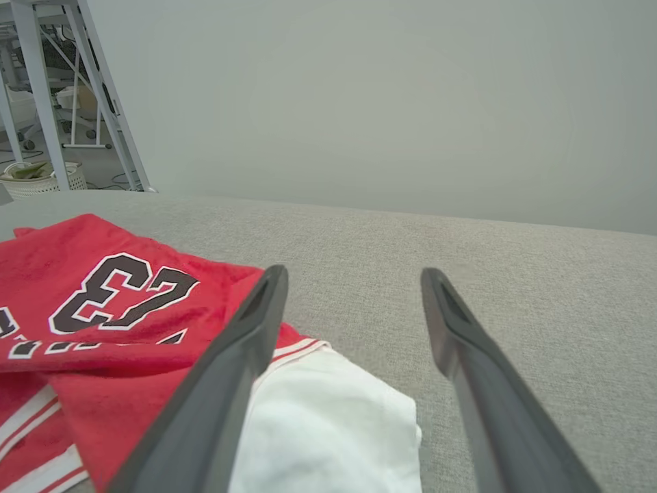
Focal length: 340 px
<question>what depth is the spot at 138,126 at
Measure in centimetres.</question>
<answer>Approx. 78.1 centimeters</answer>
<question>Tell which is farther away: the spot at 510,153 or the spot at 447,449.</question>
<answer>The spot at 510,153</answer>
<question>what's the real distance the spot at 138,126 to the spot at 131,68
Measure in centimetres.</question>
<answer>Approx. 12.6 centimeters</answer>
